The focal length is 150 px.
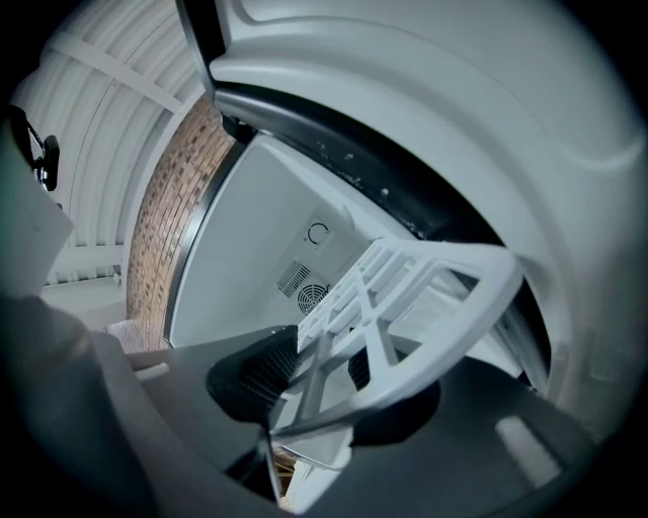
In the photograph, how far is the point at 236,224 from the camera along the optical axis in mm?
173

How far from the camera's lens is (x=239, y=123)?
10.7cm

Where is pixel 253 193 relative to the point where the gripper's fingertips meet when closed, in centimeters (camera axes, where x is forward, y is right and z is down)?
(5.4, -7.5, -12.3)

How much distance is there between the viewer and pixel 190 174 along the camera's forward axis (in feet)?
1.884

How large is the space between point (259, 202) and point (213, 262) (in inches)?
4.03

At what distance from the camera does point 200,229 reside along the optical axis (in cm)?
14.2

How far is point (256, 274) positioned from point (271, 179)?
0.218 metres

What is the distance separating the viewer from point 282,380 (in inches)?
3.02

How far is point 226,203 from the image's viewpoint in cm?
14.3

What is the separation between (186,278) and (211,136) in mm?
835

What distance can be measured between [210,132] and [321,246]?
2.861 feet

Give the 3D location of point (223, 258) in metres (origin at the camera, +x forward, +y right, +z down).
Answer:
(0.192, -0.142, 0.006)

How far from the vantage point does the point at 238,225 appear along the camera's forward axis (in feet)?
0.581

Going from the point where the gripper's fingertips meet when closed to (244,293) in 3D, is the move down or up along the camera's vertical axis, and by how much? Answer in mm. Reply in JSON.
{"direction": "down", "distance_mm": 37}

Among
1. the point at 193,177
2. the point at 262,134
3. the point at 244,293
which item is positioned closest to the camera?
the point at 262,134

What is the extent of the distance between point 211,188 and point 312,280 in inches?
10.13

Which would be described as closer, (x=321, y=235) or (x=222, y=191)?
(x=222, y=191)

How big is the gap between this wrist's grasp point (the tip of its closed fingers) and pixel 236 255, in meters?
0.175

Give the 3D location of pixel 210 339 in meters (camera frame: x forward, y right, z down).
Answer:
(0.244, -0.232, 0.172)

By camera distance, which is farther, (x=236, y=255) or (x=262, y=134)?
(x=236, y=255)

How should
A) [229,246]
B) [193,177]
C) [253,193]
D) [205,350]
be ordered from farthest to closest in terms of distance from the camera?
[193,177]
[229,246]
[253,193]
[205,350]

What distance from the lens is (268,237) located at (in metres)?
0.259

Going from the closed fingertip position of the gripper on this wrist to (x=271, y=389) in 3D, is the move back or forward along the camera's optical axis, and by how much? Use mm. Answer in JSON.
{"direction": "back", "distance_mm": 39}

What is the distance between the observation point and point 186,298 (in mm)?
173

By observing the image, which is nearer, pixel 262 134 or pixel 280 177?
pixel 262 134

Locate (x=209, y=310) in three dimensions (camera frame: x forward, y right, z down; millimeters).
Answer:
(234, -213, 103)

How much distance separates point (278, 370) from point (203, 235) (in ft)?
0.517
